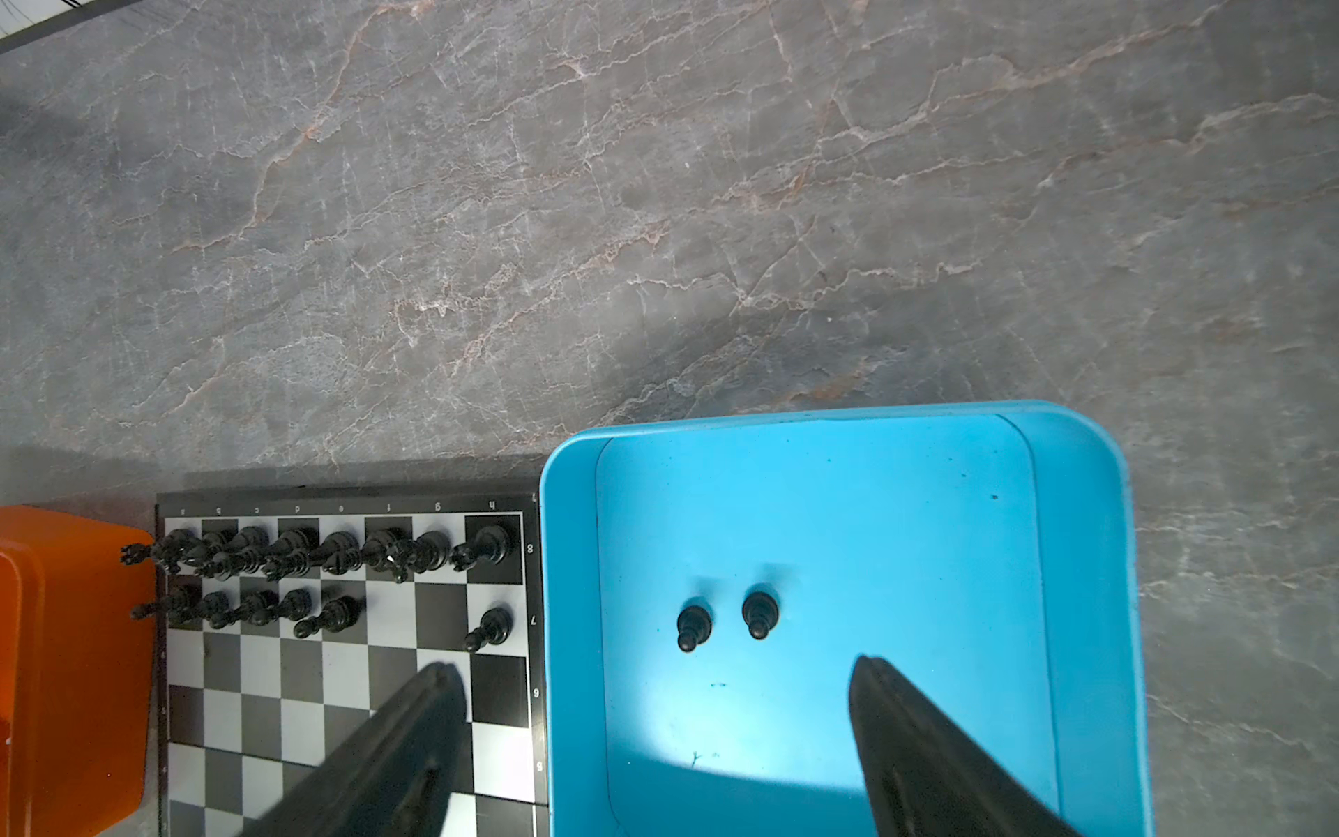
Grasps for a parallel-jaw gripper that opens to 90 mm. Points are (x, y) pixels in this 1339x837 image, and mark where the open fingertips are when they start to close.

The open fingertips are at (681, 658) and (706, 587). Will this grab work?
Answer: Yes

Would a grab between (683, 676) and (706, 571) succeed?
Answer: Yes

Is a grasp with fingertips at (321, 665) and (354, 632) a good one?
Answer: No

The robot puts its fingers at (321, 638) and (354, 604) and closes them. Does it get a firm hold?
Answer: Yes

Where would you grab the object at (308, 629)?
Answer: [[319, 636], [351, 596]]

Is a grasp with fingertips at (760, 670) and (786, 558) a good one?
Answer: Yes

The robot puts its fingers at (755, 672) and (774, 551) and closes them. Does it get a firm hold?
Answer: Yes

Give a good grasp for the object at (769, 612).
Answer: [[752, 647], [768, 573]]

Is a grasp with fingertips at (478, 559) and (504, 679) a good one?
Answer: No

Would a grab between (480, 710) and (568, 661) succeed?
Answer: No

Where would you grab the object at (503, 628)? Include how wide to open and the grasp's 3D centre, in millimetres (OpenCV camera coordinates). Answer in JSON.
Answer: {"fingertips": [[482, 587], [508, 670]], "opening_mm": 38, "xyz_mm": [-74, 93, 220]}

